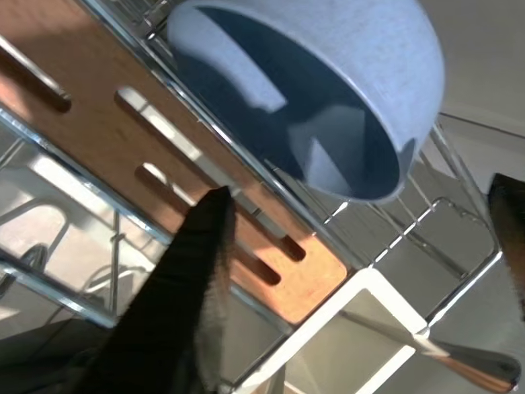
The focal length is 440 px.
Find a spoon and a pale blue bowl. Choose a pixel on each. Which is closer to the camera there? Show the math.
Spoon: pixel (476, 364), depth ≈ 22.4 cm
Pale blue bowl: pixel (361, 45), depth ≈ 12.3 cm
Compare the depths: 12.3 < 22.4
Closer: pale blue bowl
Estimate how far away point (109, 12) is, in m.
0.149
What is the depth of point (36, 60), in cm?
14.4
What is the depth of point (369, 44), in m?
0.125
